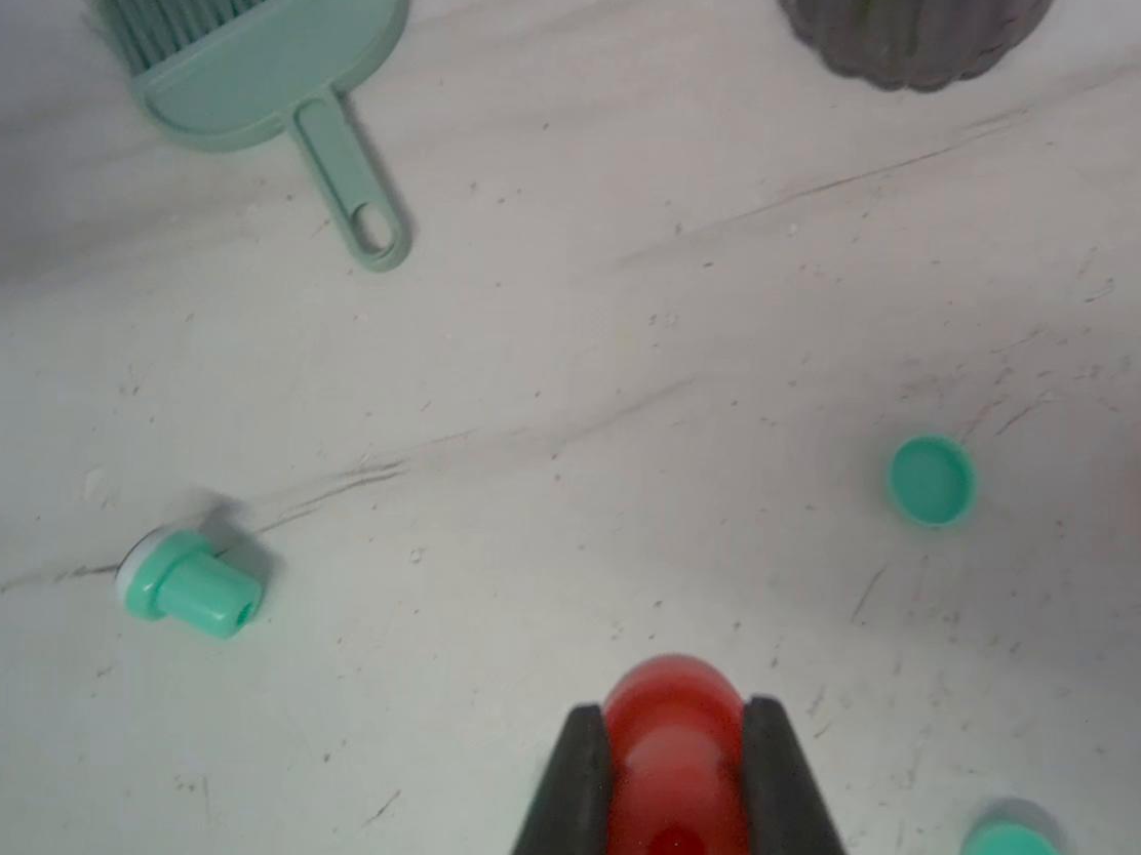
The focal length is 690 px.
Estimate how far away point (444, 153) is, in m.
0.272
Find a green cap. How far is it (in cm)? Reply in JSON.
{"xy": [171, 578], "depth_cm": 20.8}
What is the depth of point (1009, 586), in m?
0.208
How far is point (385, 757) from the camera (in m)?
0.208
